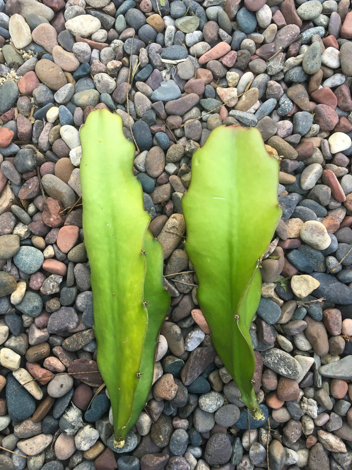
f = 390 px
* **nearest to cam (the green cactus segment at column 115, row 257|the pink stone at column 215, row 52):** the green cactus segment
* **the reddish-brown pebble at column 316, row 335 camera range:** 33.6 cm
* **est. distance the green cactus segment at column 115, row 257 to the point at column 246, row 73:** 21.5 cm
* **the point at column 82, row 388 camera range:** 32.3 cm
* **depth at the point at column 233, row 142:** 28.9 cm
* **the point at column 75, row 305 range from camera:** 33.7 cm
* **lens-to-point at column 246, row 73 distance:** 36.4 cm
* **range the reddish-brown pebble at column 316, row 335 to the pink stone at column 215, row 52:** 27.5 cm
